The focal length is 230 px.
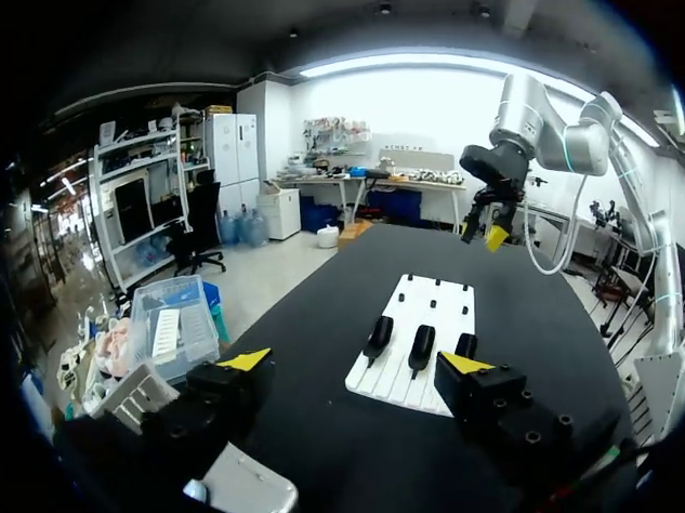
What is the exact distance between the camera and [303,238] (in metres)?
2.961

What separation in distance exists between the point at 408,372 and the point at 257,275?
2.083m

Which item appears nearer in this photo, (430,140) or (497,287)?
(497,287)

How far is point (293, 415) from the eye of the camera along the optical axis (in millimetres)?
217

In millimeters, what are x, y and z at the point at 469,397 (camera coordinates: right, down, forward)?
(47, 53, 64)

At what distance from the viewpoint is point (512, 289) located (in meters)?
0.419

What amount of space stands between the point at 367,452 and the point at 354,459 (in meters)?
0.016

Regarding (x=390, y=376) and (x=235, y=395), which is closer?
(x=235, y=395)

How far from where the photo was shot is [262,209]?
9.147 feet

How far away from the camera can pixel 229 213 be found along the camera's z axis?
9.860 feet

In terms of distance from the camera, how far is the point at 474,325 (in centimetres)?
32.2

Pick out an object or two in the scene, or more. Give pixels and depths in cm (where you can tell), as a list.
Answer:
- grey slotted box (135, 391)
- white board (429, 294): 41.1 cm

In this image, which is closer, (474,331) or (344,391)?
(344,391)

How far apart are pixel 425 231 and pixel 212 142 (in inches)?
120.10

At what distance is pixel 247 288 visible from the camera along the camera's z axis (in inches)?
75.21

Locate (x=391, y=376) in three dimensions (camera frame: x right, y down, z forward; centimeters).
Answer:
(6.0, 15.1, 25.6)

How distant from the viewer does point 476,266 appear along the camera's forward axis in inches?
20.48

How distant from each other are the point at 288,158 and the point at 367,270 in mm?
3630
